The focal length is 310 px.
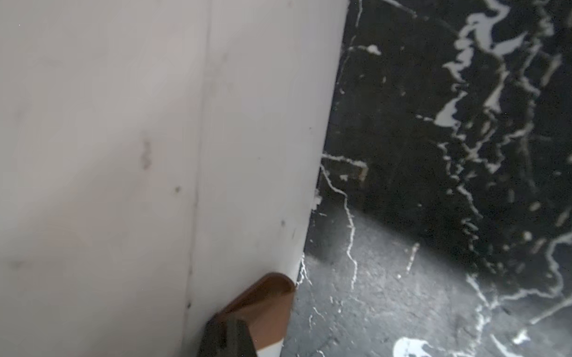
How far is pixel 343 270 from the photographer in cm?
14.2

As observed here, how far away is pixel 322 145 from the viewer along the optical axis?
13.4 cm

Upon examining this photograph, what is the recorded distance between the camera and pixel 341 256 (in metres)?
0.141

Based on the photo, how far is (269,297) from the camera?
4.47 inches

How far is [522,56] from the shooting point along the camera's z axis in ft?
0.337

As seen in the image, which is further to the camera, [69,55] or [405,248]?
[405,248]

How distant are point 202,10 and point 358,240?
0.105m

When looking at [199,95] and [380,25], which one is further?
[380,25]

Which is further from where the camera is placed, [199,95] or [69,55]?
[199,95]

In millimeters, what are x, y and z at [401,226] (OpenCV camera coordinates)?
(41, 16, 128)

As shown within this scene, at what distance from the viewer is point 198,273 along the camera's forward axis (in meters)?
0.081

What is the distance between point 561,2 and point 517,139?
0.116 feet

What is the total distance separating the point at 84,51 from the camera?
42mm

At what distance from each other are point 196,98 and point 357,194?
0.086 metres

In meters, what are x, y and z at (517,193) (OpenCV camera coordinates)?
(0.068, 0.004, 0.110)

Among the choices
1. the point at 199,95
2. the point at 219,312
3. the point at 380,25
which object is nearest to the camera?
the point at 199,95

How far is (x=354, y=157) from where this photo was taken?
0.130 m

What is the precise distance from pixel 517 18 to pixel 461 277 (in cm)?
7.7

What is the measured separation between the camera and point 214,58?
0.215ft

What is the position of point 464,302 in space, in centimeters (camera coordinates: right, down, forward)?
(5.9, 3.9, 12.3)

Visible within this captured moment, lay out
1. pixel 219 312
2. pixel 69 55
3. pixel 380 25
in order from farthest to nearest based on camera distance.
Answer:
1. pixel 380 25
2. pixel 219 312
3. pixel 69 55

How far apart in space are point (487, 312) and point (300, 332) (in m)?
0.076
